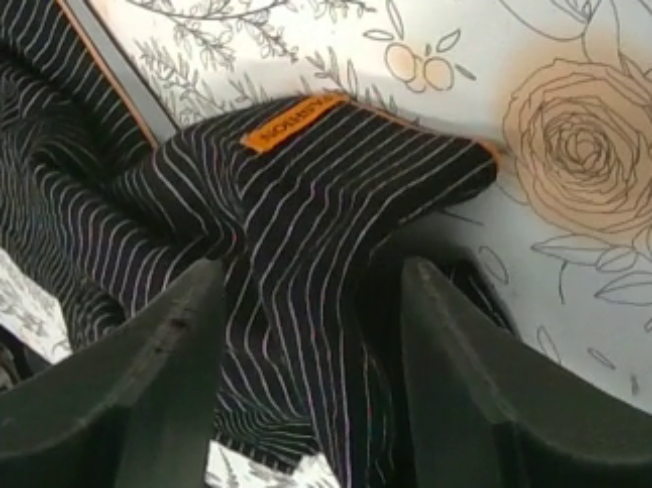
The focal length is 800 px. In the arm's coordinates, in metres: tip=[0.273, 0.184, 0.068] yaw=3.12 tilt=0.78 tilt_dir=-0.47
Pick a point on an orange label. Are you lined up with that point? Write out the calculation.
Orange label: at (307, 109)
Where the gripper would land if lowered straight down: (396, 217)
Error right in the image: about -0.042 m
Error up in the image: about 0.003 m
Image right, in the arm's axes = (cos(yaw), sin(yaw)) = (cos(3.12), sin(3.12)) = (-1.000, 0.022)
Image up, in the arm's axes = (-sin(yaw), cos(yaw)) = (-0.022, -1.000)
Move = error right * image right + error up * image up = -0.042 * (-1.000, 0.022) + 0.003 * (-0.022, -1.000) = (0.042, -0.004) m
Target = tip + move = (0.273, 0.184) + (0.042, -0.004) = (0.315, 0.180) m
Length of the move = sqrt(0.042^2 + (-0.004)^2) = 0.042 m
Lined up (within 0.02 m)? 0.042 >= 0.02, so no
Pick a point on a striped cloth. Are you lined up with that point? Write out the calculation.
Striped cloth: at (101, 214)
Where the gripper would land if lowered straight down: (396, 217)
Error right in the image: about -0.108 m
Error up in the image: about -0.046 m
Image right, in the arm's axes = (cos(yaw), sin(yaw)) = (cos(3.12), sin(3.12)) = (-1.000, 0.022)
Image up, in the arm's axes = (-sin(yaw), cos(yaw)) = (-0.022, -1.000)
Move = error right * image right + error up * image up = -0.108 * (-1.000, 0.022) + (-0.046) * (-0.022, -1.000) = (0.109, 0.044) m
Target = tip + move = (0.273, 0.184) + (0.109, 0.044) = (0.382, 0.228) m
Length of the move = sqrt(0.109^2 + 0.044^2) = 0.118 m
Lined up (within 0.02 m)? 0.118 >= 0.02, so no
